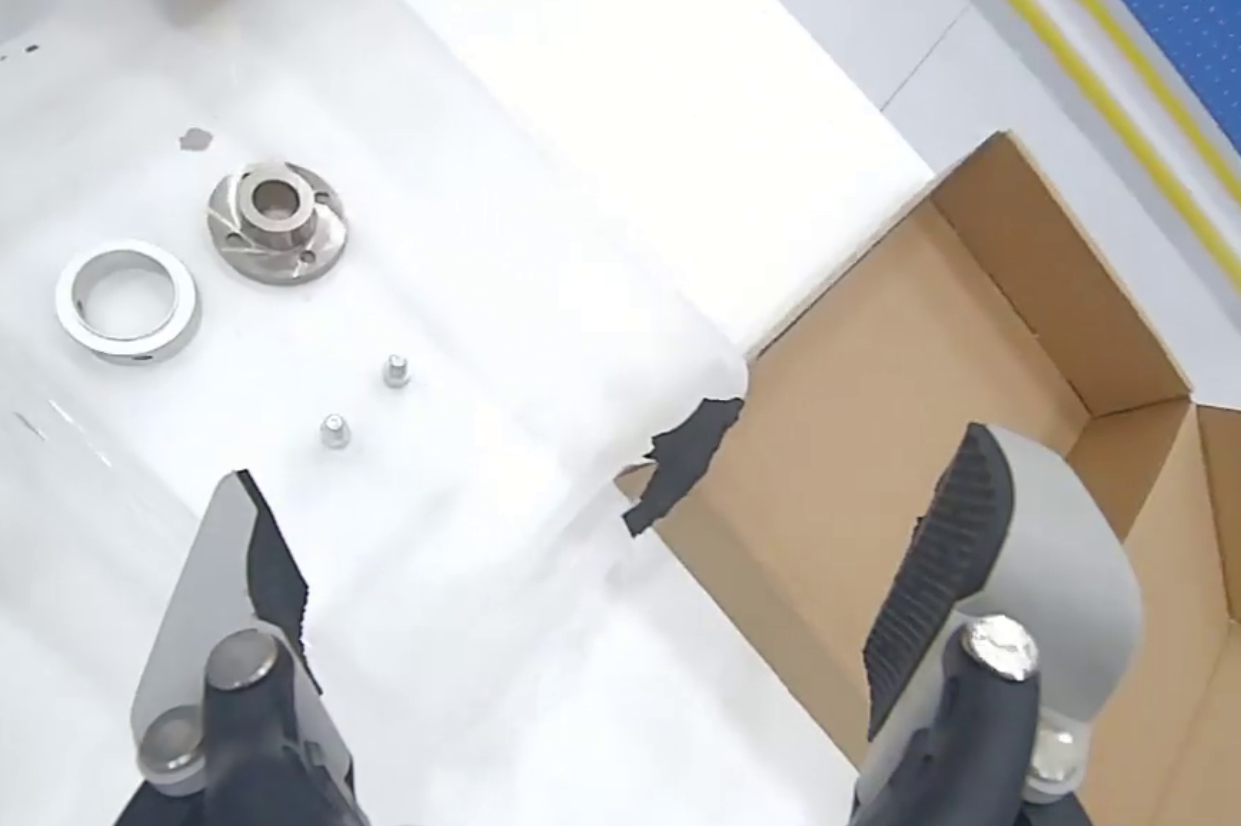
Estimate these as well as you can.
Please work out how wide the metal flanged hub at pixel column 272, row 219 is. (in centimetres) Somewhere near 5.6 centimetres.
